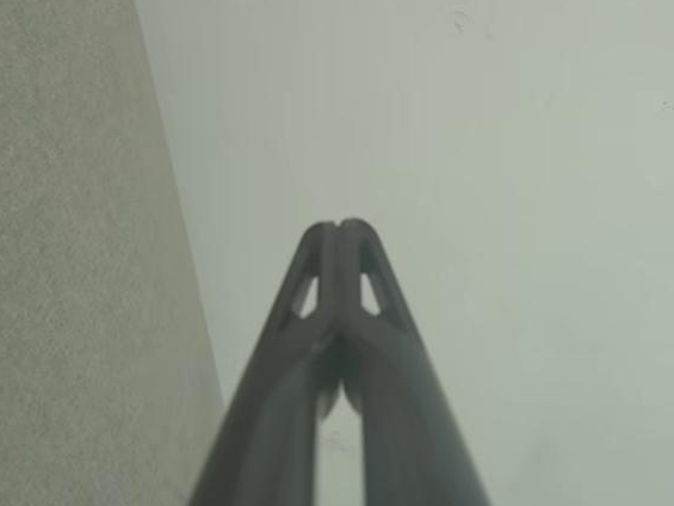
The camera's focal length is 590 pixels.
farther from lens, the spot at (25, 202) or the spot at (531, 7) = the spot at (531, 7)
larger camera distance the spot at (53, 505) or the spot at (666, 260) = the spot at (666, 260)
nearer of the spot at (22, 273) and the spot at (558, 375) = the spot at (22, 273)
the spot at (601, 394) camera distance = 88.0 centimeters
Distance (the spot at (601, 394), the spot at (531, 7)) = 60.7 centimeters
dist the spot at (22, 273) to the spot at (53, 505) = 10.5 centimeters
